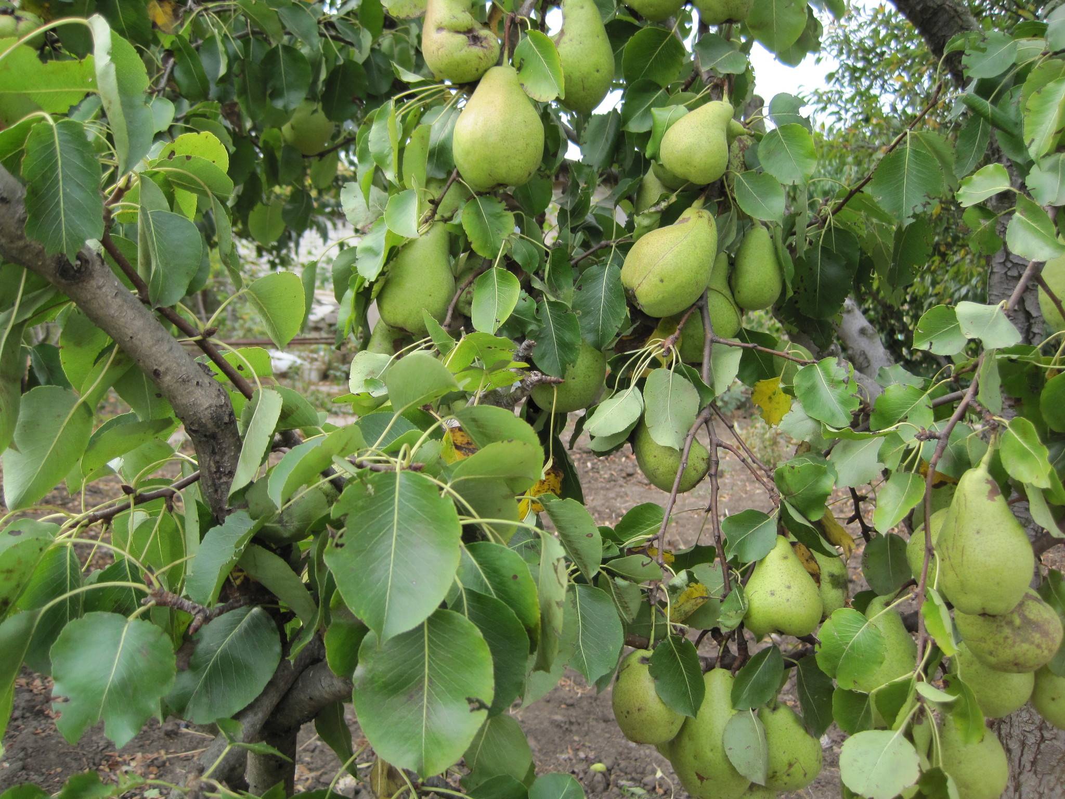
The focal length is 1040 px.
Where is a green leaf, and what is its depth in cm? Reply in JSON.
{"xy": [394, 550], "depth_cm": 47.6}
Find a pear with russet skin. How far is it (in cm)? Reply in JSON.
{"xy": [497, 133], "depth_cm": 72.5}
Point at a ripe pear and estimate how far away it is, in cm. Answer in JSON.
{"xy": [982, 548], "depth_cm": 58.3}
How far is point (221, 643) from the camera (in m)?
0.593
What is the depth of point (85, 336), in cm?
60.7
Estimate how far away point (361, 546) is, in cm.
47.8
